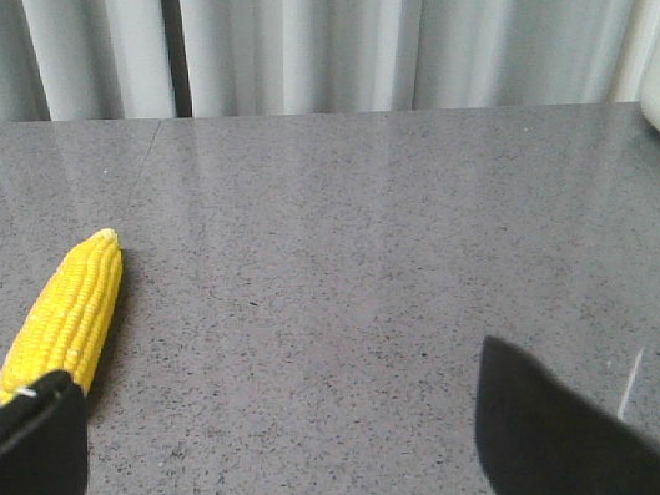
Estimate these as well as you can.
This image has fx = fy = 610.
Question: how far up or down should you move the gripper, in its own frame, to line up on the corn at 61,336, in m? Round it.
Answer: 0.11 metres down

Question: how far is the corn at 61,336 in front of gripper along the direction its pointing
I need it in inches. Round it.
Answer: Approx. 9 inches

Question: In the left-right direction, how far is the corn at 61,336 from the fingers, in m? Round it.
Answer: 0.13 metres left

